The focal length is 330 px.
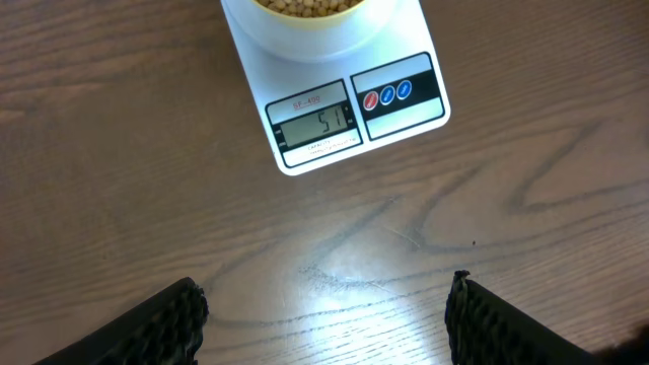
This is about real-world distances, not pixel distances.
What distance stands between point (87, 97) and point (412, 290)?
333mm

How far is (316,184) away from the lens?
0.289 meters

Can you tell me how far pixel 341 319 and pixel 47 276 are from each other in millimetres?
265

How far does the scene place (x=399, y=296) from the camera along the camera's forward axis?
0.293 metres

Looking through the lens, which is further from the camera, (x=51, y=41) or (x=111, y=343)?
(x=51, y=41)

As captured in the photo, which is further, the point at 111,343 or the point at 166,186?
the point at 166,186

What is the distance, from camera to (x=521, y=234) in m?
0.292

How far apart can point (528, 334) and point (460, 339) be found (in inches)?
1.25

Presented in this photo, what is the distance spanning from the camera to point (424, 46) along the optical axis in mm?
265

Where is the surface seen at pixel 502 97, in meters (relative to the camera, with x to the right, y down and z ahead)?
(0.153, -0.075, 0.288)

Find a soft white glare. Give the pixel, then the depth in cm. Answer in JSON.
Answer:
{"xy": [340, 282], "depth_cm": 29.2}

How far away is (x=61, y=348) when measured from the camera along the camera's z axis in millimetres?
292

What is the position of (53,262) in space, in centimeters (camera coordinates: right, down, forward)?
(-24.4, 7.0, 28.9)

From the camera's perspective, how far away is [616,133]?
290 millimetres

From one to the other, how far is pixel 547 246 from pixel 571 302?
0.056m

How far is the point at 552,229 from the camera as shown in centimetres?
29.2

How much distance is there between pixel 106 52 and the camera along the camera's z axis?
28.4 centimetres
